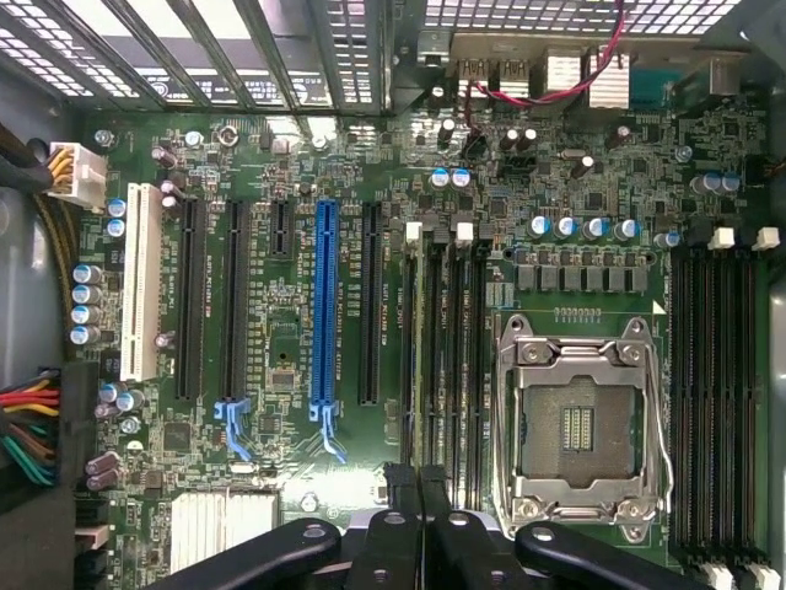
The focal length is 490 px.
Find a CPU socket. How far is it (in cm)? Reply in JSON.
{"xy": [577, 441], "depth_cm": 21.8}
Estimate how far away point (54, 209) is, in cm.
20.8
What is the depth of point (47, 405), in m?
0.192
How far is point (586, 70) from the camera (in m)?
0.199
